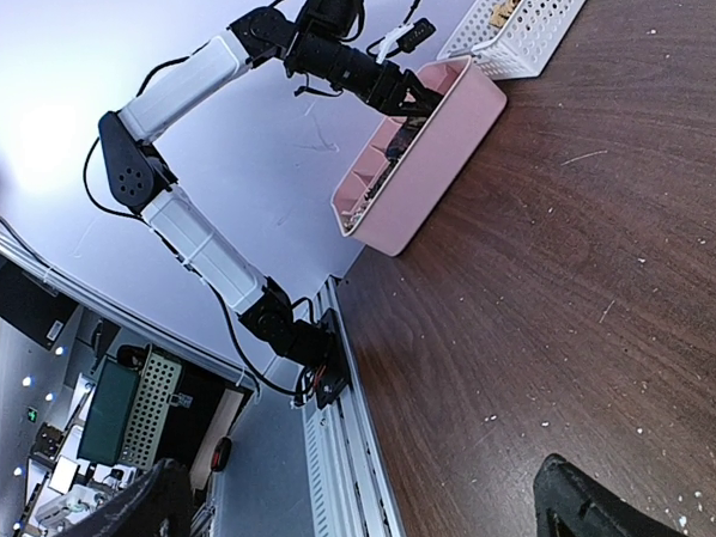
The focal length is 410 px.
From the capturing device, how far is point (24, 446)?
345.0 cm

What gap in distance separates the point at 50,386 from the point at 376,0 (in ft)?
18.758

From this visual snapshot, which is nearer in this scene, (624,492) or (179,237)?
(624,492)

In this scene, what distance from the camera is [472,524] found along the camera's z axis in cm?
24.7

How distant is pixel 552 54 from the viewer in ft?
1.493

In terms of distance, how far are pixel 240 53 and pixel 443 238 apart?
1.121 feet

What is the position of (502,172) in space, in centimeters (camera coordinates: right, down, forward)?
(16.9, -11.2, 44.7)

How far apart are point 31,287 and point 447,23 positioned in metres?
1.071

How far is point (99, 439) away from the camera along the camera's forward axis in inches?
26.18

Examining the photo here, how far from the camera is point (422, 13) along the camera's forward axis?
647 millimetres

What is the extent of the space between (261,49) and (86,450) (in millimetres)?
794

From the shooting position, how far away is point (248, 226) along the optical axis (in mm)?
743

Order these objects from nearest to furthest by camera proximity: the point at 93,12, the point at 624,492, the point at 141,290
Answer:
the point at 624,492, the point at 93,12, the point at 141,290

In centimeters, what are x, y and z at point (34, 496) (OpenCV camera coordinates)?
(-274.6, 194.1, 228.7)

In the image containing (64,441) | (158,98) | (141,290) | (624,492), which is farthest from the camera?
(64,441)

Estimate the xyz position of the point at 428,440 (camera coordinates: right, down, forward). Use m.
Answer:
(0.063, 0.154, 0.339)

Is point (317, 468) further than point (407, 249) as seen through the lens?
No

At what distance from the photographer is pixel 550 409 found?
248mm

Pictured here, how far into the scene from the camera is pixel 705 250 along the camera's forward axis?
0.190 meters

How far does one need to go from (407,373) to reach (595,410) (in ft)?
0.750

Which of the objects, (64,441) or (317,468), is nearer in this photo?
(317,468)

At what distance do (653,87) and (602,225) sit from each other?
15.1cm

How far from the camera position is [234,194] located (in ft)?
2.344
